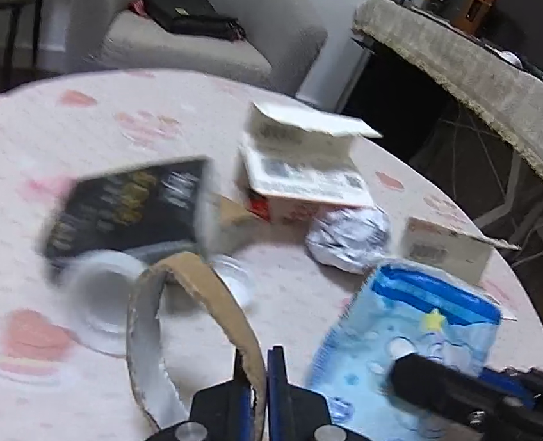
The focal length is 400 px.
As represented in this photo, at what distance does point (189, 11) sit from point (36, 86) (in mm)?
1020

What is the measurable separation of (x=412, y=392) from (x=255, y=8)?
4.405 feet

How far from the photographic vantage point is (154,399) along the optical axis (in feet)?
0.37

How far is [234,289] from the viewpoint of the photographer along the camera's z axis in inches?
7.44

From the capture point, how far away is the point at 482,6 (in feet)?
4.49

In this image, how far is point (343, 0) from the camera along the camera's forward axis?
1.49m

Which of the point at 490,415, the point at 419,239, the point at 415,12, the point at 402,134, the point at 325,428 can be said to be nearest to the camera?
the point at 325,428

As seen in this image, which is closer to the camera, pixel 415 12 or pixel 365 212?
pixel 365 212

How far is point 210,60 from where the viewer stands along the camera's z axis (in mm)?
991

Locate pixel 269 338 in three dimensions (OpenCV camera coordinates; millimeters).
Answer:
(-1, 54, 174)

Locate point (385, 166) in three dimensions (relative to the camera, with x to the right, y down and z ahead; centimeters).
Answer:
(11.5, -5.6, 38.6)

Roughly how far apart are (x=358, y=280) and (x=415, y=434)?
0.12m

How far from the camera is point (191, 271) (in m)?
0.09

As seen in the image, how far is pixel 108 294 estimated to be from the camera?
0.14 metres

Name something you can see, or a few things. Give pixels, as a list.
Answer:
- cardboard ring (192, 307)

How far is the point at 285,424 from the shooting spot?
0.257 feet

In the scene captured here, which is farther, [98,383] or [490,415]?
[98,383]

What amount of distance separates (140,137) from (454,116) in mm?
1602
